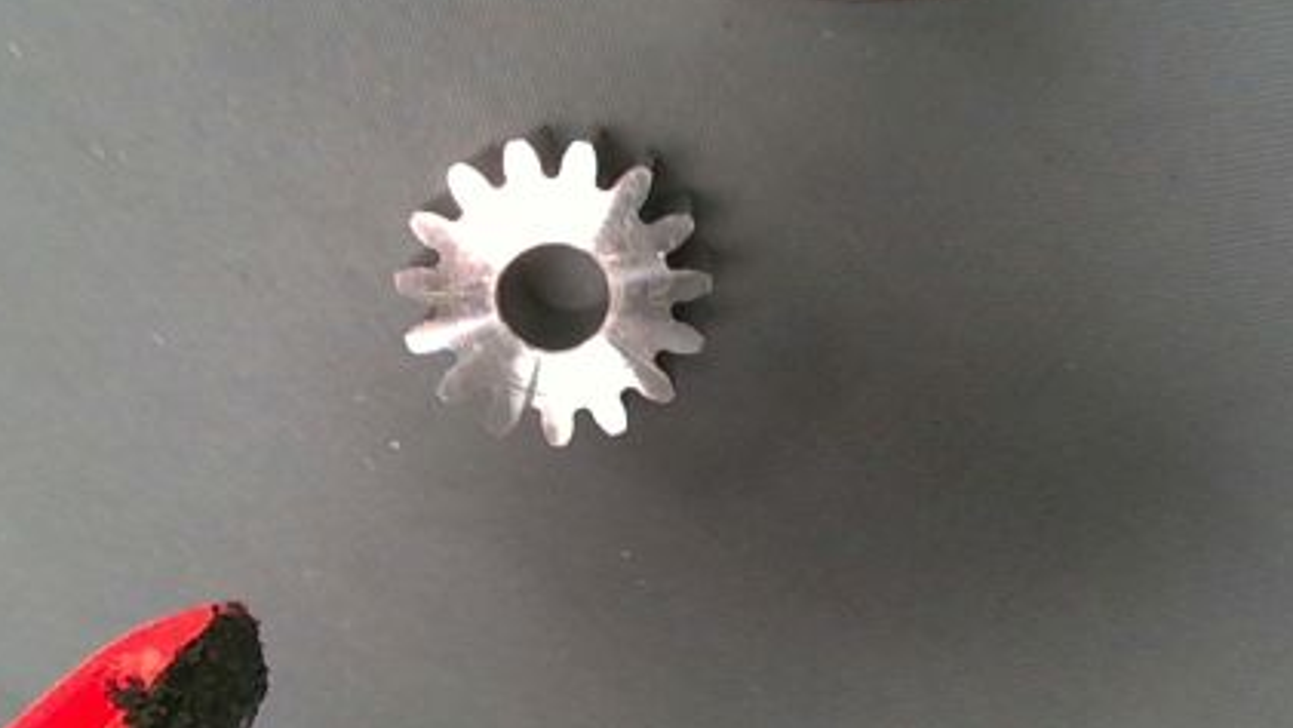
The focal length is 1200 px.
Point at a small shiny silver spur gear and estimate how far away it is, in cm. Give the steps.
Location: (551, 293)
Edges: (529, 407), (585, 143)
Apparent size = √((585 - 529)² + (407 - 143)²) = 270 px
Real size ≈ 3.6 cm
Distance from the camera = focal length · real size / apparent size = 1200 · 3.6 / 270 = 16.0 cm
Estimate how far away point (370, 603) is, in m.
0.197
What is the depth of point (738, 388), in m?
0.189
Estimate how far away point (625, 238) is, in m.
0.156
